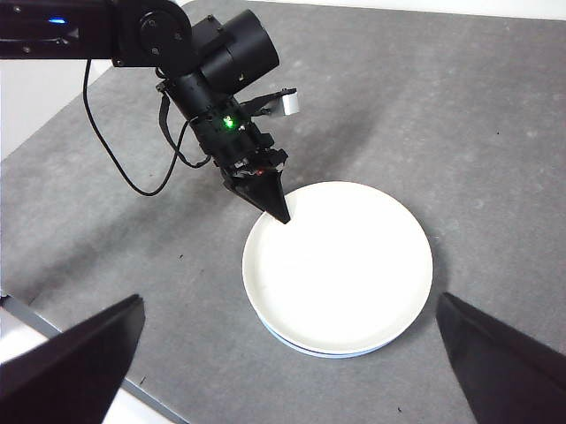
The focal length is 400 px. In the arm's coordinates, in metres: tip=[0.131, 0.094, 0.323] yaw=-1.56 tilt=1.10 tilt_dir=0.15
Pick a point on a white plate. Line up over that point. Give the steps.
White plate: at (339, 277)
Where the gripper would land: below the picture
Offset right in the picture ≈ -0.018 m
Offset up in the picture ≈ 0.177 m
Picture right, in the arm's axes = (cos(yaw), sin(yaw)) = (cos(-1.56), sin(-1.56)) = (0.011, -1.000)
Picture up, in the arm's axes = (-sin(yaw), cos(yaw)) = (1.000, 0.011)
Move = offset right × picture right + offset up × picture up = -0.018 × (0.011, -1.000) + 0.177 × (1.000, 0.011) = (0.177, 0.020) m
Goal = tip + move = (0.131, 0.094) + (0.177, 0.020) = (0.308, 0.114) m
Distance to move = √(0.177² + 0.020²) = 0.178 m
Lined up already (within 0.02 m)? 0.178 ≥ 0.02, so no
